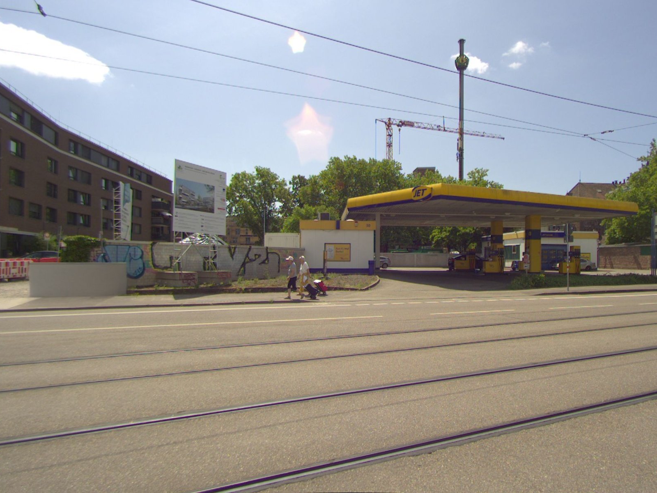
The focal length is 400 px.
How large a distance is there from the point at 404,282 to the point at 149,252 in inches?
491

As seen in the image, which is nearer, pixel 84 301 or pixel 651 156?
pixel 84 301

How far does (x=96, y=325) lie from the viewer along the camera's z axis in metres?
8.57

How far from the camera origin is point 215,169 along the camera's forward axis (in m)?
19.9

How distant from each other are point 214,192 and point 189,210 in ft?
5.43

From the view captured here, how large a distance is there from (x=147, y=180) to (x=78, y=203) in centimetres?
2189

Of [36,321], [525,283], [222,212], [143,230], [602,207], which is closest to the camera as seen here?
[36,321]

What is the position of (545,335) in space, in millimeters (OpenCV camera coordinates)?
(4054, 1592, 7306)

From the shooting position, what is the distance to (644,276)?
25.6 m

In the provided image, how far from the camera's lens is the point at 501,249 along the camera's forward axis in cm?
3158

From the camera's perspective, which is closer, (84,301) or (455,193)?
(84,301)

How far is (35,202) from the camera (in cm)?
4878

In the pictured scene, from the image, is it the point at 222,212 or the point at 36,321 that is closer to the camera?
the point at 36,321

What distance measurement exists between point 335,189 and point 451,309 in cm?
5733

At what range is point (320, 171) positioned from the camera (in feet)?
244

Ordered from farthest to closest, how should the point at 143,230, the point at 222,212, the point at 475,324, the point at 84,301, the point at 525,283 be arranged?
the point at 143,230 → the point at 525,283 → the point at 222,212 → the point at 84,301 → the point at 475,324

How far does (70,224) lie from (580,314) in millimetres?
61685

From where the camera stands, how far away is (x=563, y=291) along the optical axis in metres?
17.9

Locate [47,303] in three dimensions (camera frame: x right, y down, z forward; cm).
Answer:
(-857, 167, 1292)

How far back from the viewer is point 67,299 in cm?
1367

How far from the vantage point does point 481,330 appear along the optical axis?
7.97 metres

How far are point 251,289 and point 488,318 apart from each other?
10288mm

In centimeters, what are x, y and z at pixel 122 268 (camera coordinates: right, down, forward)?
(-852, 87, 1734)
